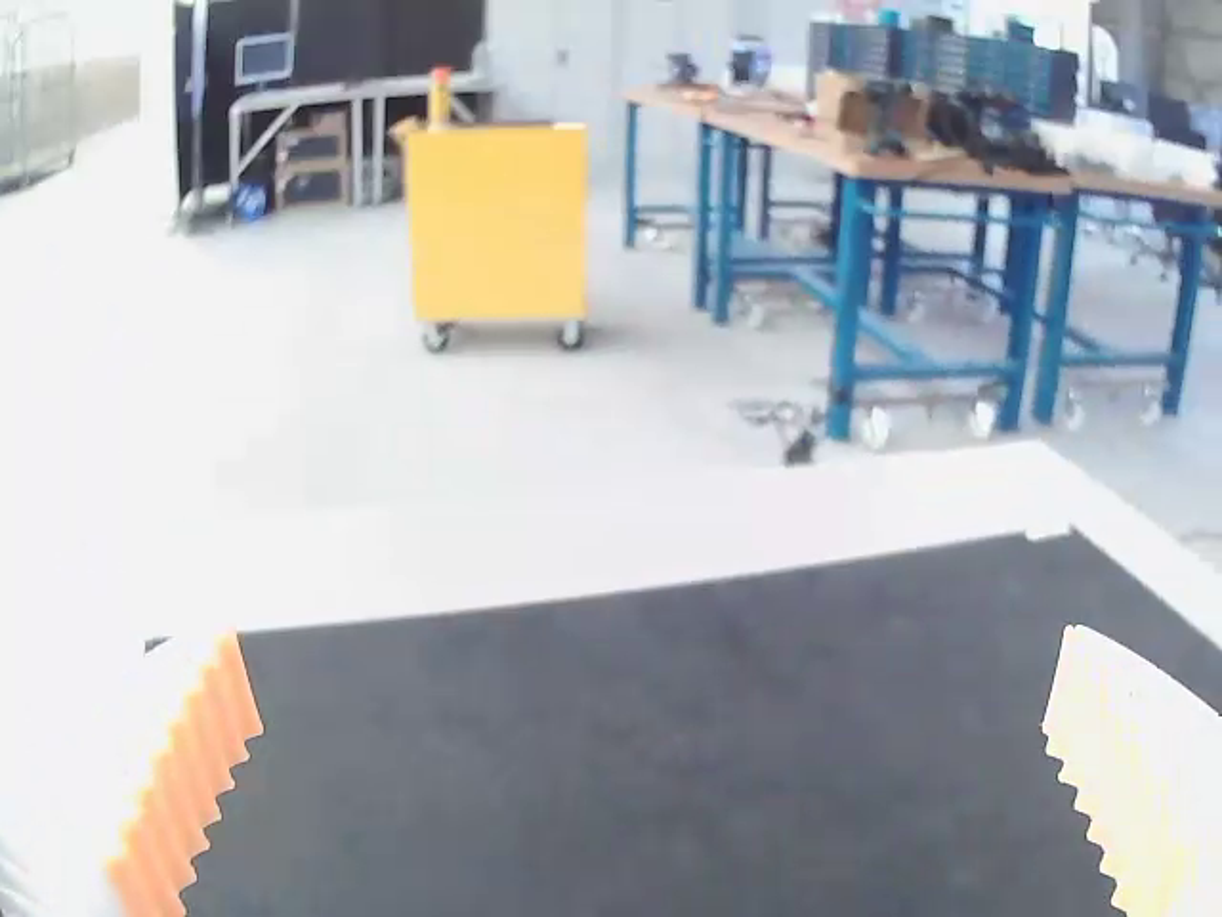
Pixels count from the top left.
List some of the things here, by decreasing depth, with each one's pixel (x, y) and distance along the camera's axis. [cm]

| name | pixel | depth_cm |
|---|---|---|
| cardboard box | [298, 184] | 592.8 |
| cardboard box | [325, 138] | 584.2 |
| computer monitor | [258, 58] | 569.3 |
| blue workbench | [638, 214] | 534.9 |
| black power tool | [682, 69] | 478.6 |
| blue workbench | [1066, 346] | 364.3 |
| yellow tool cart | [497, 214] | 343.1 |
| blue workbench | [856, 279] | 308.3 |
| cardboard box | [842, 102] | 291.2 |
| black power tool | [886, 98] | 283.2 |

